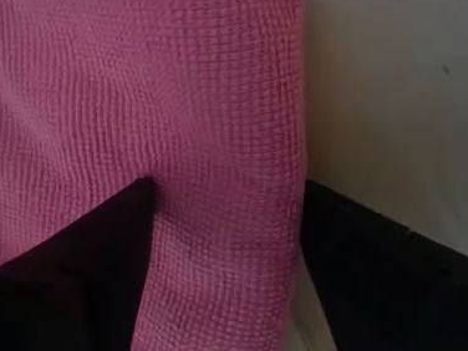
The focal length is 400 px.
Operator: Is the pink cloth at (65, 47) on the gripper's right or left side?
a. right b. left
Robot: b.
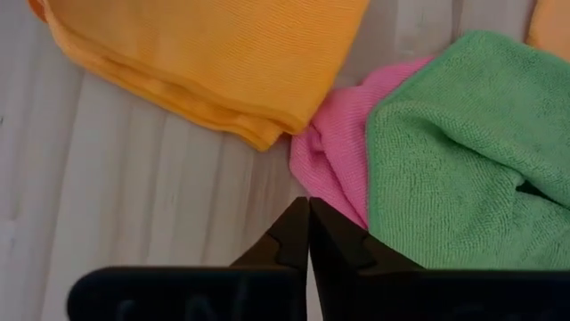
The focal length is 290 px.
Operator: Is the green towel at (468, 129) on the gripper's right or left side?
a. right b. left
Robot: a.
